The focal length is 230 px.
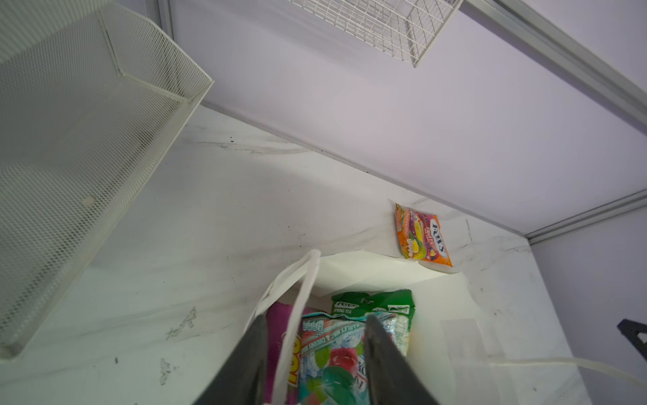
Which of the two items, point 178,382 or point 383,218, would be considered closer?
point 178,382

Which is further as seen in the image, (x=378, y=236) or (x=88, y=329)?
(x=378, y=236)

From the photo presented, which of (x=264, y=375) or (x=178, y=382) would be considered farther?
(x=178, y=382)

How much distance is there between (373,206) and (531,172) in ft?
1.403

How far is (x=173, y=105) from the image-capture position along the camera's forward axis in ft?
1.139

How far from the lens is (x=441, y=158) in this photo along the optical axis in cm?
60.1

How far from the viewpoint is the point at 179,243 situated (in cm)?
38.3

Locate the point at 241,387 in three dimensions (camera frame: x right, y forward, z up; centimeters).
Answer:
(-2.1, 6.3, -4.9)

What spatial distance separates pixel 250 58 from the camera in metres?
0.474

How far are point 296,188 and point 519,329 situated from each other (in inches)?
25.54

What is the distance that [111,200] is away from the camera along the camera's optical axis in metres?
0.240

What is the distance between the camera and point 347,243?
0.504 metres

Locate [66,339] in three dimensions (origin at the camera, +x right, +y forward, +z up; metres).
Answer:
(-0.318, 0.286, -0.165)

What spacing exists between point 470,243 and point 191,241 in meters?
0.714

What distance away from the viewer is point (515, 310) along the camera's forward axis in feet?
1.957

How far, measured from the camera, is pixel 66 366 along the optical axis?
27.5cm

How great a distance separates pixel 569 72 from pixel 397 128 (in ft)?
0.966

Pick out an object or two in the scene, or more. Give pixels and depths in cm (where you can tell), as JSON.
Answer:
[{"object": "teal packet", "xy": [329, 351], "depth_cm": 25.7}, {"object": "white cord handle", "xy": [301, 309]}]
